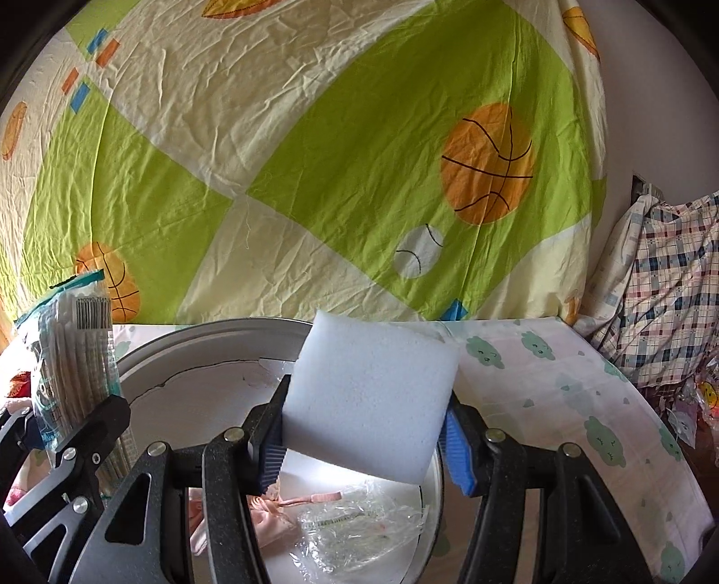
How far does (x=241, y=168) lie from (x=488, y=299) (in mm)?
361

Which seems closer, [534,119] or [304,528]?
[304,528]

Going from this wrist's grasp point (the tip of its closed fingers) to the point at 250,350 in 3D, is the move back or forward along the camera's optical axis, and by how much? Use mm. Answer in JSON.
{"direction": "forward", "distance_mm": 130}

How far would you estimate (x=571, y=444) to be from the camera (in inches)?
2.38

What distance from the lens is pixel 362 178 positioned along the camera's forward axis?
0.287 metres

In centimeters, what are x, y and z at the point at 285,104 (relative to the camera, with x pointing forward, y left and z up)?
(21.4, 7.8, 20.7)

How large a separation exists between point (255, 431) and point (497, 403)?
238mm

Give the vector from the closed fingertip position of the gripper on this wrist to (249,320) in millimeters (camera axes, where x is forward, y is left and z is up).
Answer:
(115, 108, 26)

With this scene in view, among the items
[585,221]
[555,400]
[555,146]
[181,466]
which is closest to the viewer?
[181,466]

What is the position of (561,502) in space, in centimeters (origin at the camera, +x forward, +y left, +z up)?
(4.4, -5.2, -5.0)

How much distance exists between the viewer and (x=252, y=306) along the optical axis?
35.4cm

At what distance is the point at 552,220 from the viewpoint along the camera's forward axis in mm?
304

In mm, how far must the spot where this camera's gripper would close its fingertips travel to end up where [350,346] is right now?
39

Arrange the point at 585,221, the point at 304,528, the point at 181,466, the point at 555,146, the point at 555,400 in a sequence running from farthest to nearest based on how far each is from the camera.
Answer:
the point at 585,221 > the point at 555,146 > the point at 555,400 > the point at 304,528 > the point at 181,466

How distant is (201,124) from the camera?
20.5 cm

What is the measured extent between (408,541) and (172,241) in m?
0.368

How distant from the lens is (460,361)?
0.972 ft

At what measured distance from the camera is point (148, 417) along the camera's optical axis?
0.181 meters

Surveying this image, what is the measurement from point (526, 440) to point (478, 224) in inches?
10.05

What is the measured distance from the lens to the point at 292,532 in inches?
4.72

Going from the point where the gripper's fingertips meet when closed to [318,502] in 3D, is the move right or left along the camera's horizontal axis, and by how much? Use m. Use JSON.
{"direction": "left", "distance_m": 0.027}

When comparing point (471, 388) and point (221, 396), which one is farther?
point (471, 388)

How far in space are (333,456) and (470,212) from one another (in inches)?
12.29

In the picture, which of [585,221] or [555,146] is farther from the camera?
[585,221]

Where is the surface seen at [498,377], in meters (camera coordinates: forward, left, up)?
(0.272, -0.149, -0.075)

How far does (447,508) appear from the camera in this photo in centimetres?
14.9

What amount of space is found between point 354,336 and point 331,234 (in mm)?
241
